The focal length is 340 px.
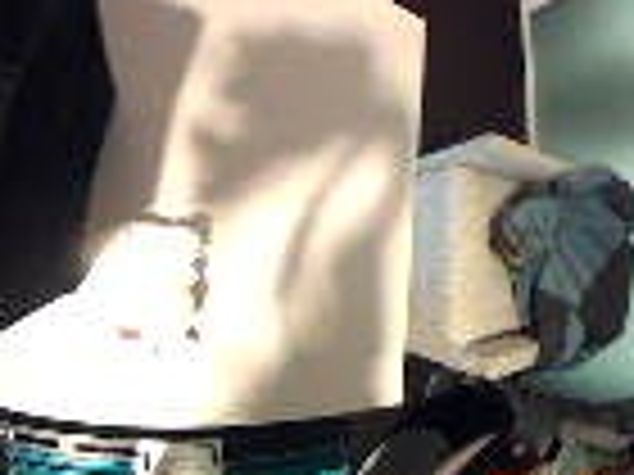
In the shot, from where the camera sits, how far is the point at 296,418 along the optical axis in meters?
0.515

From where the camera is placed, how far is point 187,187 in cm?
46.9

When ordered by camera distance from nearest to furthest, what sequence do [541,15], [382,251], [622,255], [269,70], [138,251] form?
[138,251] < [269,70] < [382,251] < [622,255] < [541,15]

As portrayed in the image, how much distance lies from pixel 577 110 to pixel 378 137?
1985 millimetres

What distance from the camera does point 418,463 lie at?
1.474 m

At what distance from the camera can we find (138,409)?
0.427 metres

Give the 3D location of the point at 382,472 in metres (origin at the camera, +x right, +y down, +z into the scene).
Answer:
(0.247, 1.101, 1.398)

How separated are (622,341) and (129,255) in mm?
2169

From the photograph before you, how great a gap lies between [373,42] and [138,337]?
2.018ft

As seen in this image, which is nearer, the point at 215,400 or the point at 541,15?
the point at 215,400

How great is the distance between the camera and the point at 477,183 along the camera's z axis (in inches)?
44.16

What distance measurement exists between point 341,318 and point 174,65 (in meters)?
0.464

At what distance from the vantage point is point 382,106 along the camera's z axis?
1.962 ft

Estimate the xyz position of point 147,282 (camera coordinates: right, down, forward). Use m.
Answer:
(-0.193, 0.052, 0.377)

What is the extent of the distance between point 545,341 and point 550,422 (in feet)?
1.467

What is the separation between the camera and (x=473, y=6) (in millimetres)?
1880

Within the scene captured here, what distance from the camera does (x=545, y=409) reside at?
118.3 cm

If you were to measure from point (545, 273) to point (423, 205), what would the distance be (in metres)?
0.554

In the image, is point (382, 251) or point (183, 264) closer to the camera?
point (183, 264)

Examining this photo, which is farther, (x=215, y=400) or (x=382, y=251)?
(x=382, y=251)

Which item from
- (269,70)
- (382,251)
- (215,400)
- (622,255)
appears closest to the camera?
(215,400)

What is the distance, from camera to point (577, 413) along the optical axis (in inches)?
38.84

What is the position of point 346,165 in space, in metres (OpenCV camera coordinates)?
(0.047, -0.121, 0.566)
